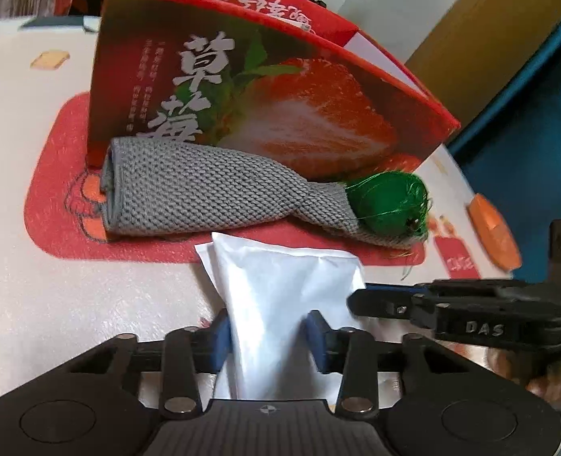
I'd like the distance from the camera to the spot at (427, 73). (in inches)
Roughly 24.9 inches from the viewpoint.
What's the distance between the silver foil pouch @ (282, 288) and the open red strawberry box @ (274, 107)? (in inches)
About 4.4 inches.
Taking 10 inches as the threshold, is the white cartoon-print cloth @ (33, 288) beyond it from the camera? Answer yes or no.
no
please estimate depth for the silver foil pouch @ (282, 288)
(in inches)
Roughly 6.8 inches.
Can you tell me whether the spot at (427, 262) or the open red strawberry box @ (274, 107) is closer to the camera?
The open red strawberry box @ (274, 107) is in front.
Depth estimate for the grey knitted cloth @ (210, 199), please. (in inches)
I'd estimate 6.9 inches.
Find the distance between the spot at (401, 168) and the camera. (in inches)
It's roughly 11.1 inches from the lens.
